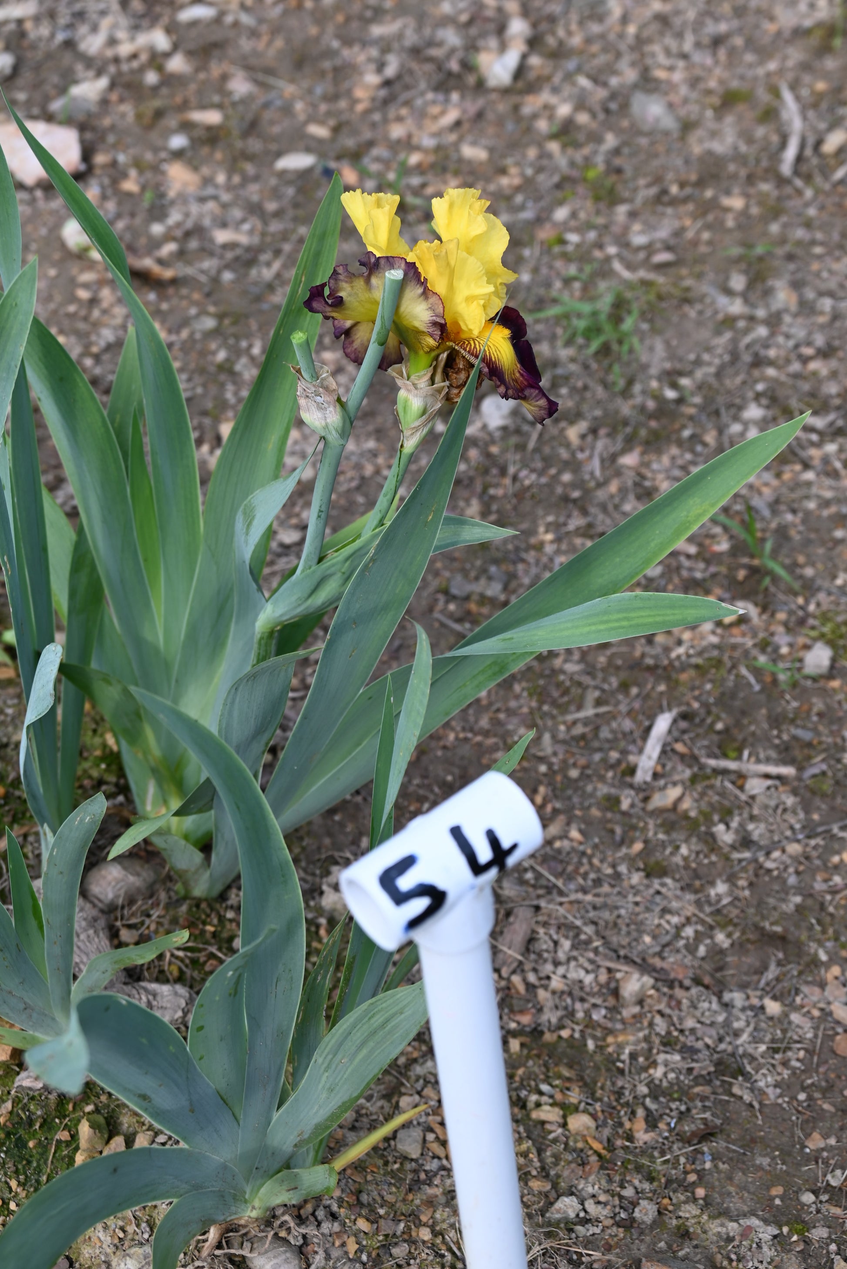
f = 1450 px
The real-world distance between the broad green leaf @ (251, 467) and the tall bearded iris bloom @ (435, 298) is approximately 9 inches.
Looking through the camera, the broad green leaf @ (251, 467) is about 33 inches away.
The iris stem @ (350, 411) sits 27 inches from the camera.
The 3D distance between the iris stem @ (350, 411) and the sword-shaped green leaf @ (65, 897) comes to 11 inches.
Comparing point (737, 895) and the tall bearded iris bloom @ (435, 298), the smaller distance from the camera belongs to the tall bearded iris bloom @ (435, 298).
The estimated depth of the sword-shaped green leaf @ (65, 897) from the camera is 28 inches.
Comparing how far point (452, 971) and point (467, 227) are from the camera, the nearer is point (452, 971).
